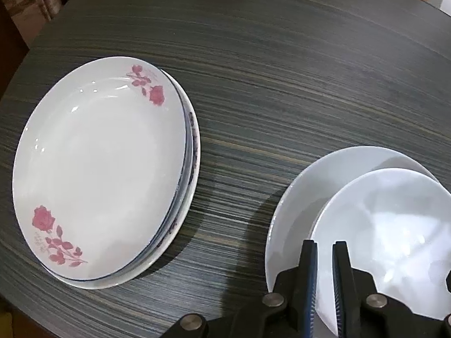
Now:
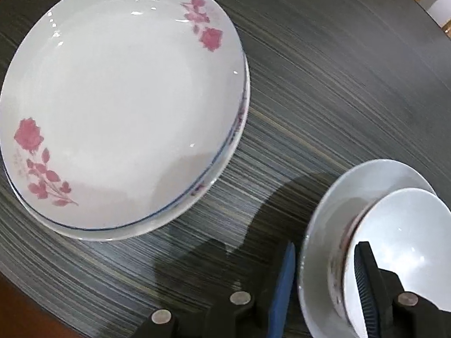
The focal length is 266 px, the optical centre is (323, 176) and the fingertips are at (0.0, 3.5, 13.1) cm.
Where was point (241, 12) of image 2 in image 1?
[191, 57]
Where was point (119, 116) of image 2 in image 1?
[104, 183]
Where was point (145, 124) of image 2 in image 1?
[128, 183]
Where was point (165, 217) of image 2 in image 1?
[154, 255]
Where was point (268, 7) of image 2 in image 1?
[215, 42]
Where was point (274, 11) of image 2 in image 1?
[223, 43]
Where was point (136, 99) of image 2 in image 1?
[115, 165]
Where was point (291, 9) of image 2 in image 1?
[241, 35]
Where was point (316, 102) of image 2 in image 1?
[285, 114]
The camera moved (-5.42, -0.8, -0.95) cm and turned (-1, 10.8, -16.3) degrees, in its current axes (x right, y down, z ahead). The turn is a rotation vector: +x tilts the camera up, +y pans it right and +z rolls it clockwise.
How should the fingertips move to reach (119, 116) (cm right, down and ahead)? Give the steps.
In image 1: (104, 183)
Lens distortion: too large to triangulate
Depth by eye ≈ 12.6 cm
Right of the camera ≈ -12.7 cm
Down from the camera ≈ -3.8 cm
From the fingertips = (right, down, depth) - fingertips = (-12.7, -3.8, 12.6) - (0.0, 3.5, 13.1) = (-12.7, -7.3, -0.5) cm
Between the fingers? no
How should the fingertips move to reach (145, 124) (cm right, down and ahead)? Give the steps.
In image 1: (128, 183)
Lens distortion: too large to triangulate
Depth by eye ≈ 14.2 cm
Right of the camera ≈ -11.5 cm
Down from the camera ≈ -3.4 cm
From the fingertips = (right, down, depth) - fingertips = (-11.5, -3.4, 14.2) - (0.0, 3.5, 13.1) = (-11.5, -6.9, 1.1) cm
Between the fingers? no
